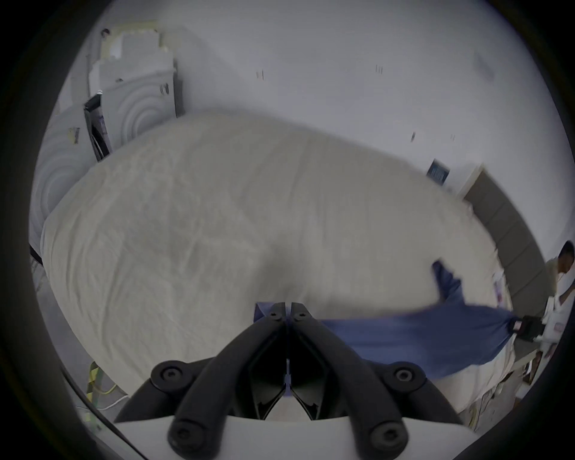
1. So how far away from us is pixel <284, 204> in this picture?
371 millimetres from the camera.
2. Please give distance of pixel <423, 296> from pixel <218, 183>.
Estimated: 550 millimetres.
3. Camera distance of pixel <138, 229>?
Somewhere near 260 millimetres.
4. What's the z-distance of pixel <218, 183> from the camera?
The camera is 380 millimetres from pixel <218, 183>.
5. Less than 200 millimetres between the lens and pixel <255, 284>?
Nope.
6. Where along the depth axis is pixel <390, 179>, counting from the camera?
Looks like 602 millimetres.
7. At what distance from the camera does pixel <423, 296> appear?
285 millimetres.
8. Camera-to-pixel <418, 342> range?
Somewhere near 214 millimetres.
